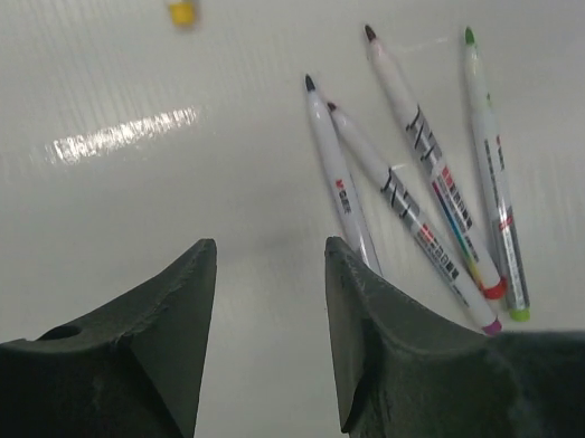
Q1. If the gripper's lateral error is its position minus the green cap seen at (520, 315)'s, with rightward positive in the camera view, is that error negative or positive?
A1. negative

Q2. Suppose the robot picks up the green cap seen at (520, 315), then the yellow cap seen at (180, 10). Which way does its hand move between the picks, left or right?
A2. left

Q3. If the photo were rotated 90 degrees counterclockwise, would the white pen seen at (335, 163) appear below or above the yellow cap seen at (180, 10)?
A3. above

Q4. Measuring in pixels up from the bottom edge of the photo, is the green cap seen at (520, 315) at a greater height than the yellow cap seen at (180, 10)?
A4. no

